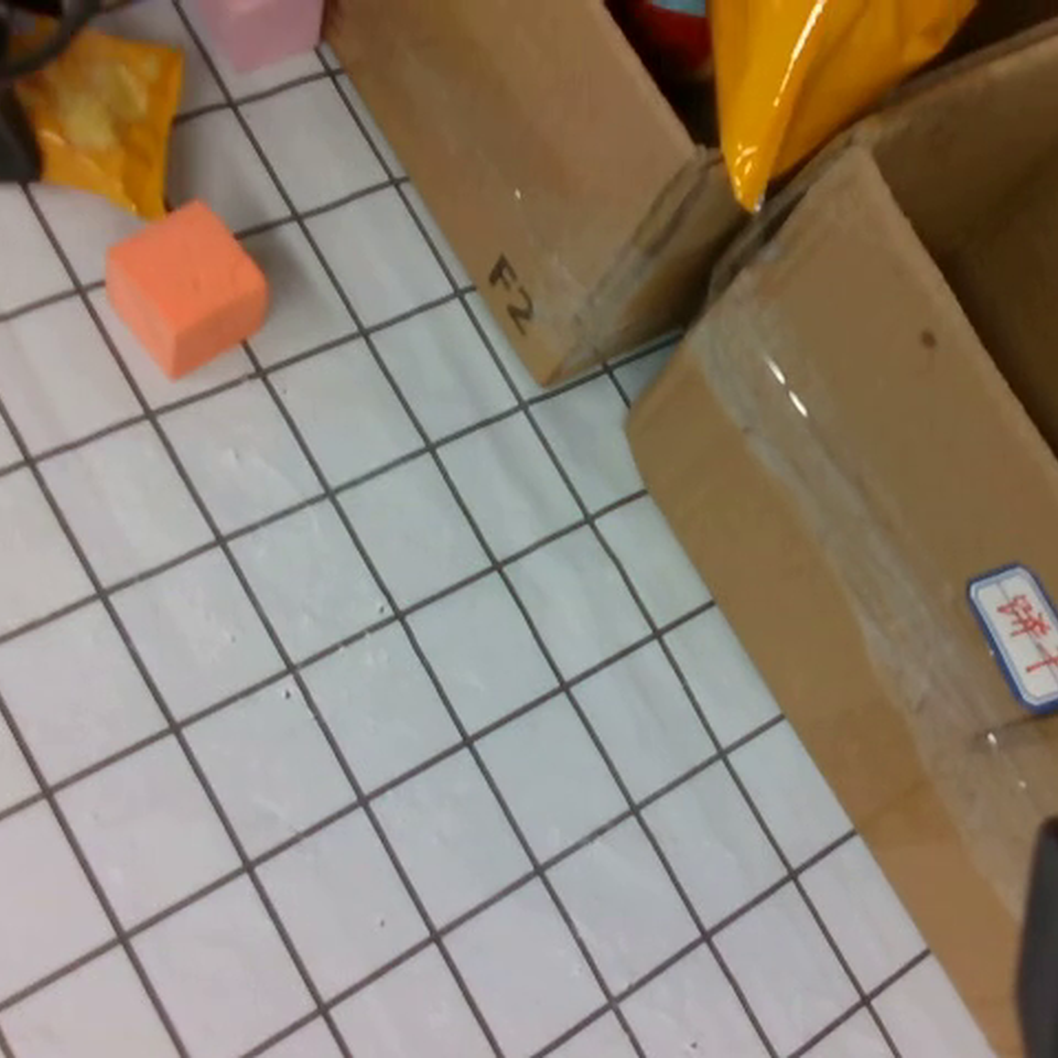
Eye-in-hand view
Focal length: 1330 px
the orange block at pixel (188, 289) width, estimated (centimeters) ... 4.5
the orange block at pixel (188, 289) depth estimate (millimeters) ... 414
